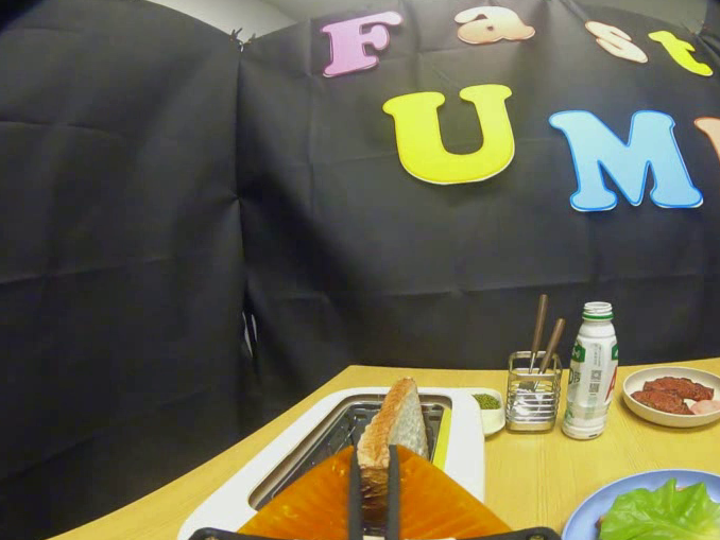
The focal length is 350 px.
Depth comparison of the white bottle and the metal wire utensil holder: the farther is the metal wire utensil holder.
